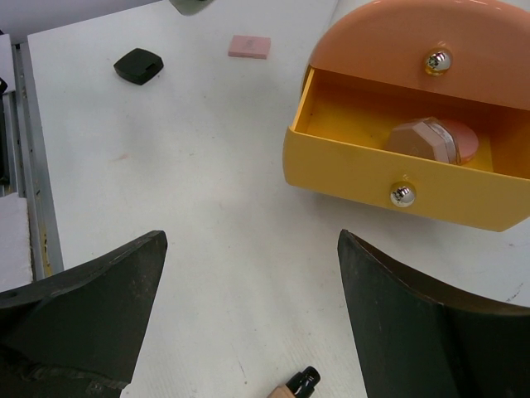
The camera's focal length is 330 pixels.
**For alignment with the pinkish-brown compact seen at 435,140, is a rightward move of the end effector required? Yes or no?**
Yes.

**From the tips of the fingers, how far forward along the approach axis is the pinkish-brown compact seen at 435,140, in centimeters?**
14.3 cm.

